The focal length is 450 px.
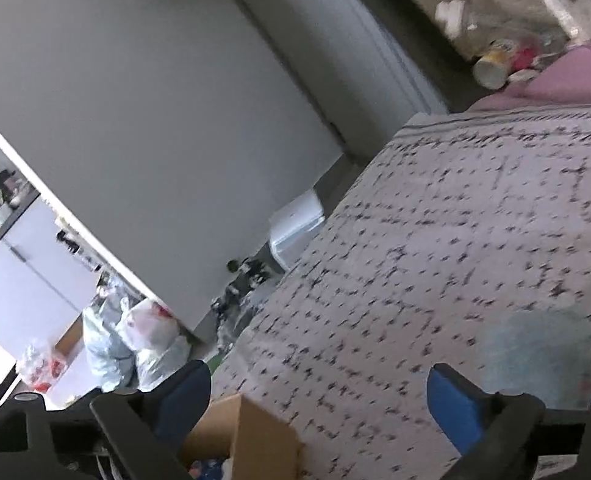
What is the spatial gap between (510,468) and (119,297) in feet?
5.538

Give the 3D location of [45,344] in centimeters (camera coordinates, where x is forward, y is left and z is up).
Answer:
(218.4, 137.8, -55.4)

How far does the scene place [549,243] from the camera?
14.67 inches

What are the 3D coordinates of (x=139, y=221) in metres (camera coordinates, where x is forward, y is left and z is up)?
(1.370, 0.486, 0.060)

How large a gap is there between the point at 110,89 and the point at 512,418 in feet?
4.687

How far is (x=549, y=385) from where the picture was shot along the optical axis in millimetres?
216

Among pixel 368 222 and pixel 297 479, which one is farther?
pixel 368 222

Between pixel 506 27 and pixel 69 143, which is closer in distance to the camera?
pixel 506 27

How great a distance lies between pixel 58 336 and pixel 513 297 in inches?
99.89

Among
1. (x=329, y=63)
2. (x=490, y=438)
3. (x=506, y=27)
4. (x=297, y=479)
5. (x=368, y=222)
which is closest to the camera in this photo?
(x=490, y=438)

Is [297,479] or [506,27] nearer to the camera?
[297,479]

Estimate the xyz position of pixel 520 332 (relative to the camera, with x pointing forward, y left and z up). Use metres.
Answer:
(0.248, -0.136, -0.055)

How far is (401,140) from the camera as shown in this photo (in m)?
0.676

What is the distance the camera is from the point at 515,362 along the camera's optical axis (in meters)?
0.236

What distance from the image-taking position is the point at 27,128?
114.1cm

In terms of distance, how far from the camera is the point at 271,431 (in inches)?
14.13

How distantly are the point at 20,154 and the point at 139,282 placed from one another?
561 millimetres

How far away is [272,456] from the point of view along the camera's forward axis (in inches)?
13.50

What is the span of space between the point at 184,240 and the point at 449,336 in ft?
3.901

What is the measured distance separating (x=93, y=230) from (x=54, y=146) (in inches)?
11.12

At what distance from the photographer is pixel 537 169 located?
1.438ft

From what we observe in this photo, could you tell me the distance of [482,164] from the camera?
0.501 m

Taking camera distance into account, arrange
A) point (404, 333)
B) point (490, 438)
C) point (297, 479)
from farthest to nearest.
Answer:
point (404, 333), point (297, 479), point (490, 438)
